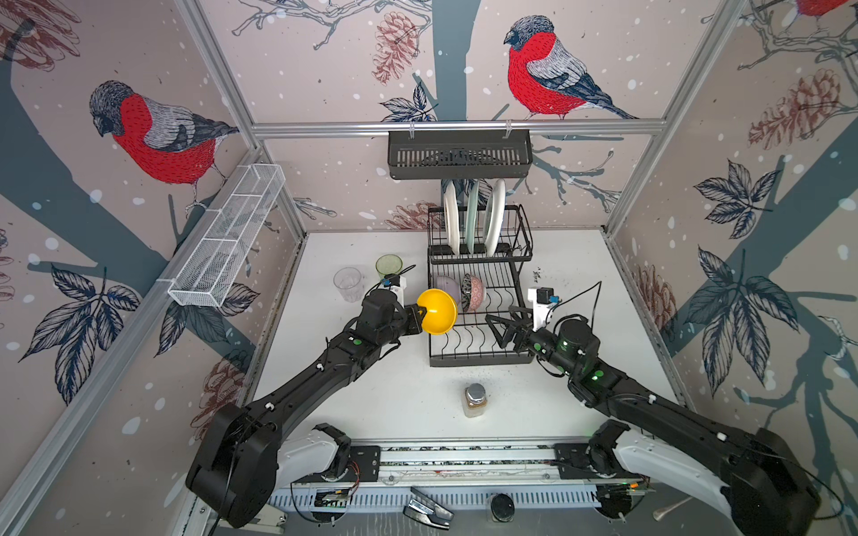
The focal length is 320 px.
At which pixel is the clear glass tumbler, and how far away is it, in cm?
(348, 280), 104.9 cm
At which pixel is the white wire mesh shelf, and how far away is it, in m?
(243, 206), 0.869 m
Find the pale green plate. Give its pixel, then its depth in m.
(472, 207), 0.777 m
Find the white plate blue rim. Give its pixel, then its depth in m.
(494, 221), 0.774 m
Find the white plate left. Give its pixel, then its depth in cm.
(450, 209), 78.1 cm
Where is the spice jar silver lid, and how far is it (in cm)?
(475, 402), 73.4 cm
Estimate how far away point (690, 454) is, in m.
0.48
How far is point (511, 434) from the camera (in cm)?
79.9
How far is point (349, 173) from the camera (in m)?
1.09
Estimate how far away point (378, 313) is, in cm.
62.5
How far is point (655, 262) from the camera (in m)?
1.04
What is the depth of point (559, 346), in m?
0.62
